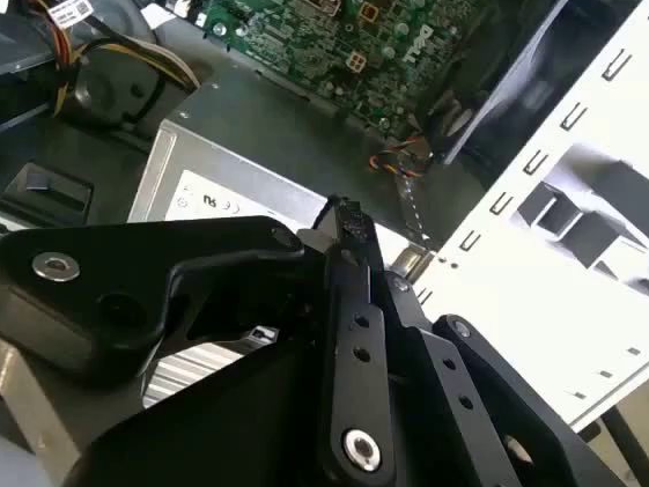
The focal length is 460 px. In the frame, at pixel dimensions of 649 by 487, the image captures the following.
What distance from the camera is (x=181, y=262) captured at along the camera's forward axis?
87 mm

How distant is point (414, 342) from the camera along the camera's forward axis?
0.314ft

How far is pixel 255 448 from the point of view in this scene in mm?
64

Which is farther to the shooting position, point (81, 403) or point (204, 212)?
point (204, 212)

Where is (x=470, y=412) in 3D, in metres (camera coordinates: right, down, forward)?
(0.025, 0.029, 0.078)

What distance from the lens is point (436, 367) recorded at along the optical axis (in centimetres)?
8.6

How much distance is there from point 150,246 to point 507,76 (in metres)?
0.16

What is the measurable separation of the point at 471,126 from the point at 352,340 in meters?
0.15

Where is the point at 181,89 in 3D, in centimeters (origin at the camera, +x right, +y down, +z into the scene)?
(-10.6, -11.4, 34.1)

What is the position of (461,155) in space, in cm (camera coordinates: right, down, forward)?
(6.4, -4.1, 21.5)

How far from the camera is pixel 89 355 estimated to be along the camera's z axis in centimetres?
6.4

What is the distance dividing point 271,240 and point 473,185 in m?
0.14

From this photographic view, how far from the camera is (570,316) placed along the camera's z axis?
45.3cm

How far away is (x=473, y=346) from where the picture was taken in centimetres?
10.6

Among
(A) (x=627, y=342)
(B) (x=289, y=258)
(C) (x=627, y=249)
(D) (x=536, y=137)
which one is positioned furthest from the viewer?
(A) (x=627, y=342)

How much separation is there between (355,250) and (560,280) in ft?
1.21

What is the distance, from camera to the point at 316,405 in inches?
2.73

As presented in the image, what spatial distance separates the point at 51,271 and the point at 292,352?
0.04 metres

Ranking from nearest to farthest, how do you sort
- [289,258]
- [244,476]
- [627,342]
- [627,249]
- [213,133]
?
[244,476], [289,258], [213,133], [627,249], [627,342]

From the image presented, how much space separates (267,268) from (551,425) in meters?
0.07

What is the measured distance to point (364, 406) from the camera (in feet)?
0.23

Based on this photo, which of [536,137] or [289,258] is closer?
[289,258]

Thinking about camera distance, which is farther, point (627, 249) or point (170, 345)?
point (627, 249)
